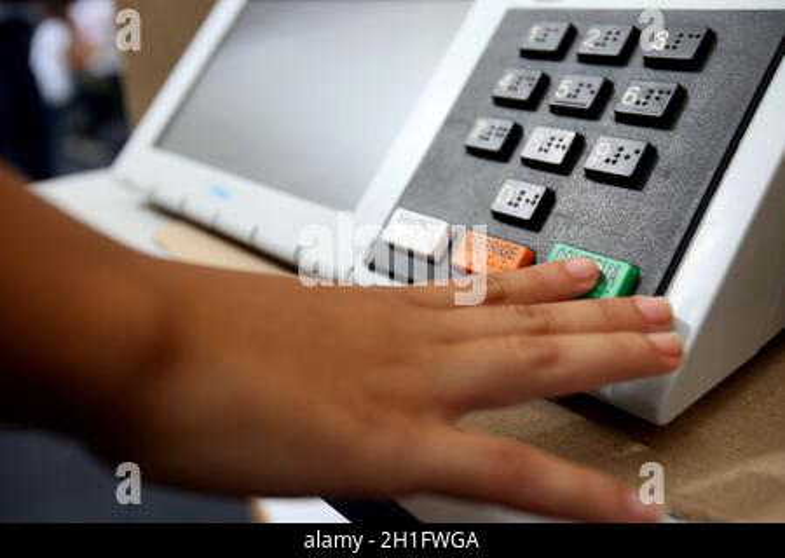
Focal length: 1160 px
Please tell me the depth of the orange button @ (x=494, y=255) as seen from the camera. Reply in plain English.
Somewhere near 12.5 inches.

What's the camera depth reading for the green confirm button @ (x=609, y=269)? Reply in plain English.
Somewhere near 11.6 inches.

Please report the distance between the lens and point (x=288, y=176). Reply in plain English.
Its depth is about 16.3 inches.

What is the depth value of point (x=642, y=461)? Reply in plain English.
Maybe 10.9 inches.

